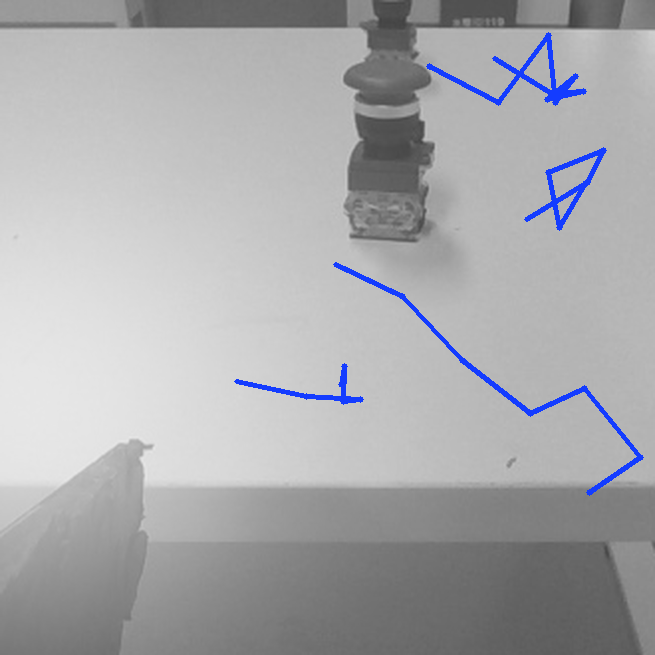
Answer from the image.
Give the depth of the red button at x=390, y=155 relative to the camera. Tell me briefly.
Approximately 34.4 cm.
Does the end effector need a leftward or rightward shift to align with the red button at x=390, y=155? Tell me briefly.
Left for the red button at x=390, y=155.
